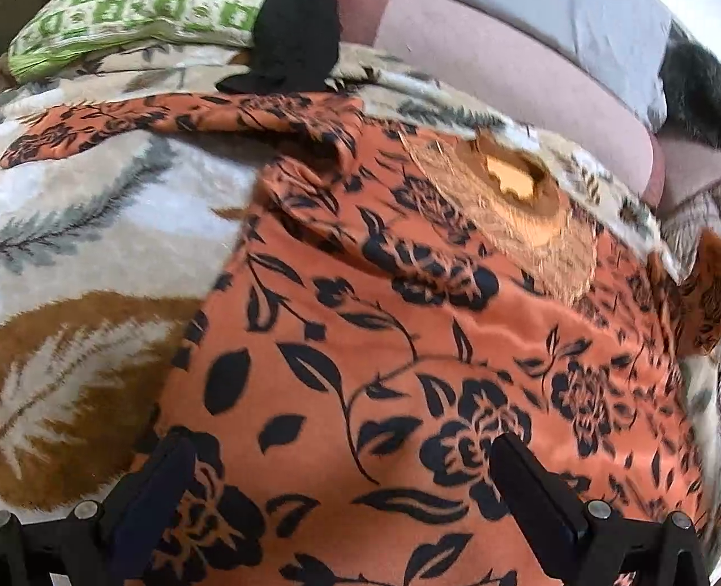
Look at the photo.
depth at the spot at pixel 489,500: 130 mm.
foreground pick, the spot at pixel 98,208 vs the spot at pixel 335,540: The spot at pixel 335,540.
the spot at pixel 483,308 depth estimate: 196 mm.
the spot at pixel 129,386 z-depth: 126 mm.
